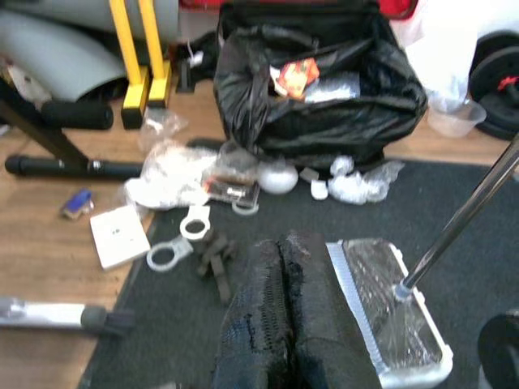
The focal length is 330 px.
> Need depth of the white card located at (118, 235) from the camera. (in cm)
67.4
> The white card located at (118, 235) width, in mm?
96
